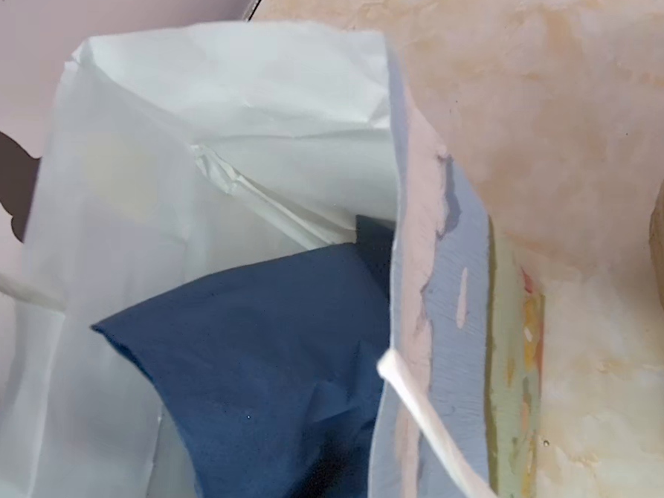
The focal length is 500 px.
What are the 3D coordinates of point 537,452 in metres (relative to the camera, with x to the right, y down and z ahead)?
(0.135, 0.124, 0.305)

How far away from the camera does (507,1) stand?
0.438 meters

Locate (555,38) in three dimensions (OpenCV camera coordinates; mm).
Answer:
(183, -158, 406)

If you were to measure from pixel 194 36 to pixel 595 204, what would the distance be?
0.972ft

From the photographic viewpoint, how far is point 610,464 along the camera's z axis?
0.286 m

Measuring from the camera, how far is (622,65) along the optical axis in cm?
37.4

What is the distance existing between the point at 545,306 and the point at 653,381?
80mm

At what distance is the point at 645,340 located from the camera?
302 mm

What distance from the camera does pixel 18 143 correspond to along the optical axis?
502 millimetres

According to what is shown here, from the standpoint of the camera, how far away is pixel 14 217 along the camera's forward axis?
1.700 ft

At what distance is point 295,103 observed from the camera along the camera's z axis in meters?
0.172

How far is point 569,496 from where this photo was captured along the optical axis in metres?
0.290
